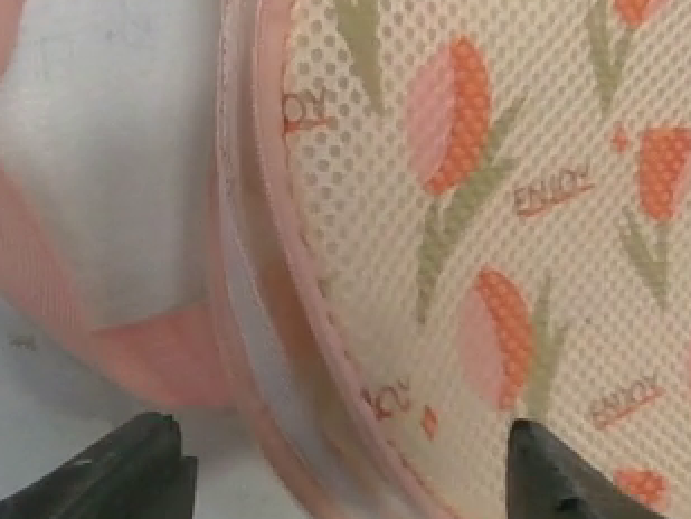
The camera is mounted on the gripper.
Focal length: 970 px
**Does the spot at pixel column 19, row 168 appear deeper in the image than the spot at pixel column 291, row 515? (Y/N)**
N

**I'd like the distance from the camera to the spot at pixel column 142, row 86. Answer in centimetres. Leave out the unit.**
19.4

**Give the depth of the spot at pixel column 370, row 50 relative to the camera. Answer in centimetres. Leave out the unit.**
17.8

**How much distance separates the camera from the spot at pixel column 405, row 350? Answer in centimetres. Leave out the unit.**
18.6

